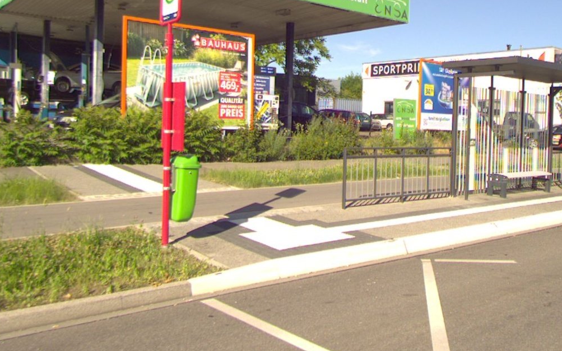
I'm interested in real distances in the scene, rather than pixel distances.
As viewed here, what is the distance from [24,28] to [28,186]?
22534 millimetres

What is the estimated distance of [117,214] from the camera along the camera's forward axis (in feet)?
26.4

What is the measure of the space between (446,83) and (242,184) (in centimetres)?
1379

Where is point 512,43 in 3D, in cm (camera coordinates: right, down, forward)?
(1939, -1058, 4452)

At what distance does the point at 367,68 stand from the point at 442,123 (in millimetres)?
28649

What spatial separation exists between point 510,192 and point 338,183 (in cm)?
360

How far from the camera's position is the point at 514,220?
8.61 meters

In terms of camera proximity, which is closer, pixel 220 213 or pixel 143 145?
pixel 220 213

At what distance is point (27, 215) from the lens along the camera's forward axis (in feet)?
25.5

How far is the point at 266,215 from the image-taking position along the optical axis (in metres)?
8.32

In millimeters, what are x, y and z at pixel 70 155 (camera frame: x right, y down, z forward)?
(-4828, -471, 13305)

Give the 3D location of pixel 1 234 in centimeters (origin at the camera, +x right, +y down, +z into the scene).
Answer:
(-318, 64, 672)

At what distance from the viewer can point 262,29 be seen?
25.8 metres

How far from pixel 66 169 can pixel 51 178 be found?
98.9 inches

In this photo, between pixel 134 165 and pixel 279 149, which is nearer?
pixel 134 165

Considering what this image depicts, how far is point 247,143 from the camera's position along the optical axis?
52.0 feet

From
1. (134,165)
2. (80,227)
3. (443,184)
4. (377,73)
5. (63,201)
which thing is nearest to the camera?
(80,227)

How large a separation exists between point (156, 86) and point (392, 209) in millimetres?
8025

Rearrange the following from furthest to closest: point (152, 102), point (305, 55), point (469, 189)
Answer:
point (305, 55), point (152, 102), point (469, 189)

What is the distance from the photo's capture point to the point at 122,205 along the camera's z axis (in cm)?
869

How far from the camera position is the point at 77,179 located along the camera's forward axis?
1113cm

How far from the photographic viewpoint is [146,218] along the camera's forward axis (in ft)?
25.8

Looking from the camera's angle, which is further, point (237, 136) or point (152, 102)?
point (237, 136)
